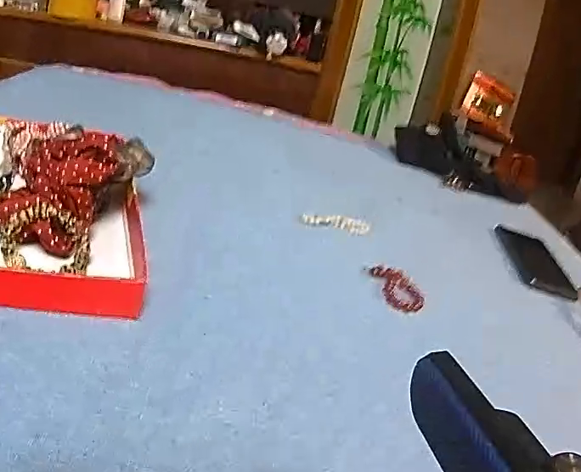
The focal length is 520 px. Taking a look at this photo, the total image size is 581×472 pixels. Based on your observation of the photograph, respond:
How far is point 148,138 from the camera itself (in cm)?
61.4

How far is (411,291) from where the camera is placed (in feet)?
1.47

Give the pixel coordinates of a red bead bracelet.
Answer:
(397, 285)

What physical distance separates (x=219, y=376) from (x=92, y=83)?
2.169 ft

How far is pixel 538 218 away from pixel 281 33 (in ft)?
2.00

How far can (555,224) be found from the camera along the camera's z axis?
375.5 cm

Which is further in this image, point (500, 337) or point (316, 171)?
point (316, 171)

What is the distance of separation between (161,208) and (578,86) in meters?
5.08

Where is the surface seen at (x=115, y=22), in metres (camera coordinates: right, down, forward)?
(-0.360, -0.452, 0.990)

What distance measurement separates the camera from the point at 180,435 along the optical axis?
0.24 meters

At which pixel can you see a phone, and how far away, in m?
(533, 258), 0.598 m

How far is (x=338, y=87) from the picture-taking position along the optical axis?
3.527 feet

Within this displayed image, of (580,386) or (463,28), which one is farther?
(463,28)

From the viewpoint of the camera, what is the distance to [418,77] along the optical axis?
119.5 centimetres

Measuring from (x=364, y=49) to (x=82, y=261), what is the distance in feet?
3.30

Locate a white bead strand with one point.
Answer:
[336,223]

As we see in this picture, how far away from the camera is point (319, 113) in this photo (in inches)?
42.90

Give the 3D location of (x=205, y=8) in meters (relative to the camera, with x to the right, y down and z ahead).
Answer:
(-0.171, -0.492, 1.040)

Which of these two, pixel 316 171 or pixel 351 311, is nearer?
pixel 351 311

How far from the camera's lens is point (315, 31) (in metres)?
1.04
